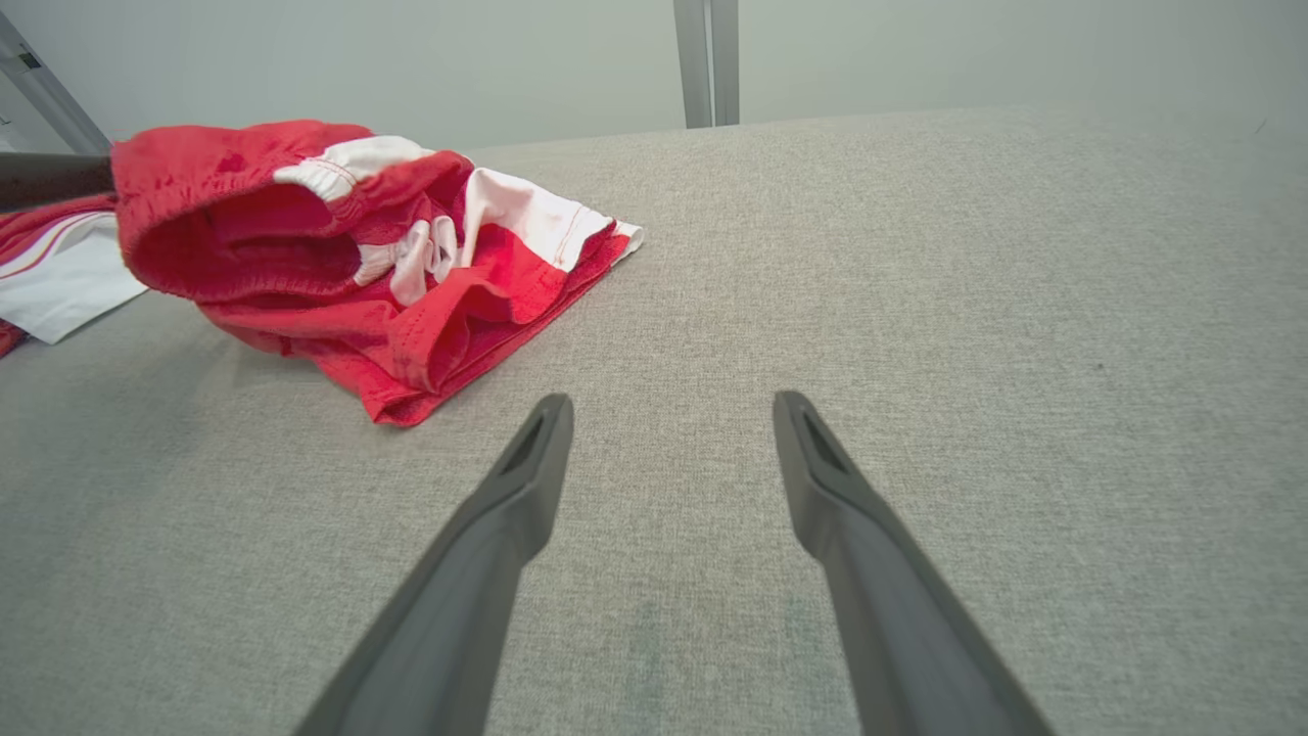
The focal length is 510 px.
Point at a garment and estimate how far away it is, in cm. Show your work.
Position in the image: (374, 257)
Edge pixels: (112, 159), (532, 335)
Span in pixels = √((532 − 112)² + (335 − 159)²) = 455 px
Actual span ≈ 19.6 cm
Depth = focal length × actual span ÷ span in pixels = 510 × 19.6 ÷ 455 = 22.0 cm
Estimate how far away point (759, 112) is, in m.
0.691
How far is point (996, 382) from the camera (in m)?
0.199
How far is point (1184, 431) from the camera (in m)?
0.177
